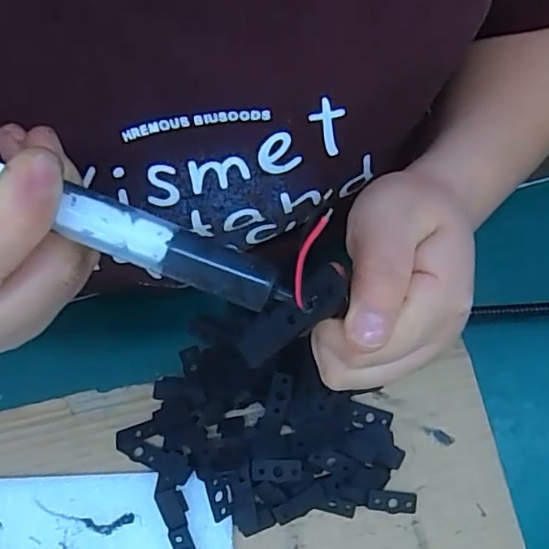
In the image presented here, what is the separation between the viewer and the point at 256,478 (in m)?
0.316

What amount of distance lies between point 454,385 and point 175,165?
0.708 ft

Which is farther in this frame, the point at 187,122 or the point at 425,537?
the point at 425,537

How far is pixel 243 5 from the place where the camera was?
0.740 ft

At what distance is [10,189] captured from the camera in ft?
0.525

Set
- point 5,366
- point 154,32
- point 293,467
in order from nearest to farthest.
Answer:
point 154,32
point 293,467
point 5,366

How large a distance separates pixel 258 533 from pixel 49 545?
0.122 meters

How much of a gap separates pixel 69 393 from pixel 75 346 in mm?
33

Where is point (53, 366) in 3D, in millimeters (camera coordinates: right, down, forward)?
(-143, 60, 363)

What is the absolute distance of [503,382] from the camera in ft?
1.126

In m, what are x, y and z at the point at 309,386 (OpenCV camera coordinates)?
(0.021, 0.066, 0.323)

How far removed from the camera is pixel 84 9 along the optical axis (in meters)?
0.221

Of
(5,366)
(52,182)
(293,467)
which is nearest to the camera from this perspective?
(52,182)

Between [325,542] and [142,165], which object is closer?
[142,165]

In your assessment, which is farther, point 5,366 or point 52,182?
point 5,366

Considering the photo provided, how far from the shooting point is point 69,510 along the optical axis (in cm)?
32.2

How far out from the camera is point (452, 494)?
0.323 m

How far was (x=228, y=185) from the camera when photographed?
0.252 metres

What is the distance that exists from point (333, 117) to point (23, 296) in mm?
141

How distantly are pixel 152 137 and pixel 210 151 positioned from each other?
0.024 meters

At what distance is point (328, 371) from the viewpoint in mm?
222

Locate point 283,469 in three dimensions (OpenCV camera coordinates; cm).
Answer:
(0.5, 11.3, 31.4)

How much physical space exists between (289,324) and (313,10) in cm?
11.9
